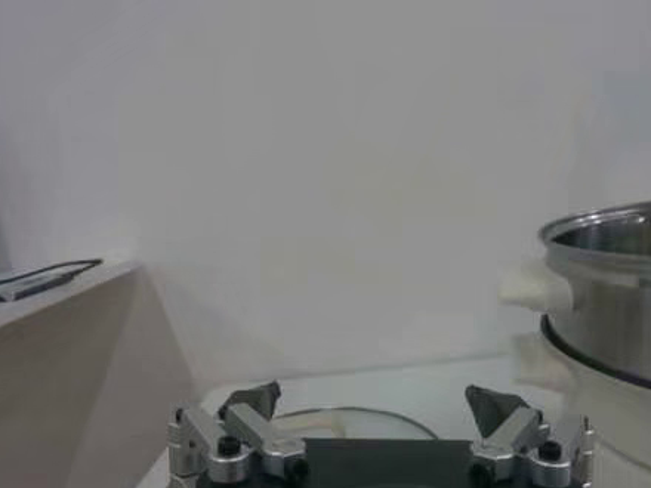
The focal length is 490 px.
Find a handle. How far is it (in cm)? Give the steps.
Location: (537, 290)
Opposite edges: (502, 286), (570, 286)
Apparent span = 570 - 502 = 68 px
Physical span ≈ 4.4 cm
Distance = focal length × physical span / apparent span = 490 × 4.4 / 68 = 31.7 cm
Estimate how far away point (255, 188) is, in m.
0.672
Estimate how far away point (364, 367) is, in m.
0.710
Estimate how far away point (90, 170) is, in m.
0.684
